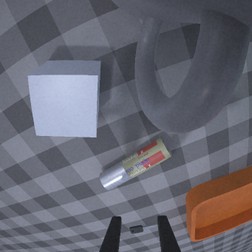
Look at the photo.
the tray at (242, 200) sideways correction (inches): right: 6.4
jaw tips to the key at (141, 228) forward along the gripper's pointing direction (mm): 94
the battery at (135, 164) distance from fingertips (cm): 4.5
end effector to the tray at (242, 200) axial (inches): 4.1
